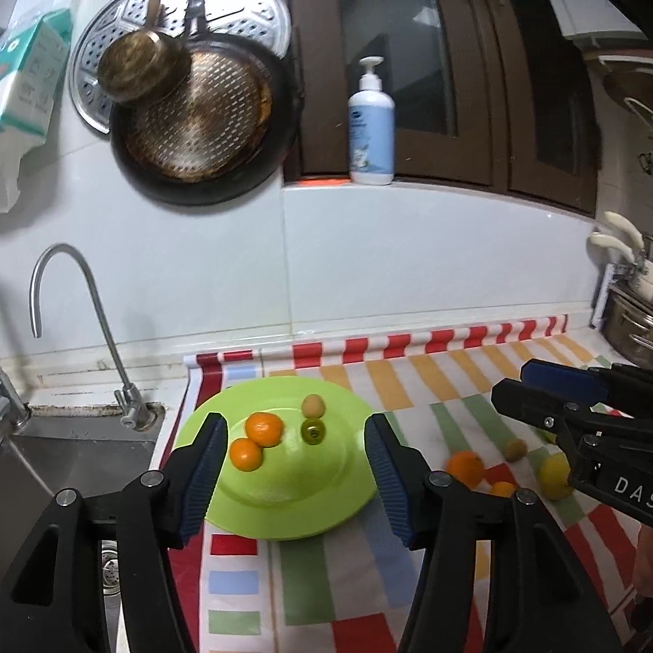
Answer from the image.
<question>Before I pick it up, is the orange near column 264, row 427 wider than 55 mm?</question>
<answer>No.</answer>
<question>What's the 3D distance the green plate near column 303, row 491 to the orange near column 264, row 427?</question>
<answer>About 75 mm.</answer>
<question>Say the depth of the soap bottle near column 370, row 105.</question>
<answer>About 294 mm.</answer>
<question>What depth would a depth sensor at the camera report for the orange near column 264, row 427?</question>
<answer>About 299 mm.</answer>
<question>What distance is the green plate from the camera at?</question>
<answer>About 265 mm.</answer>
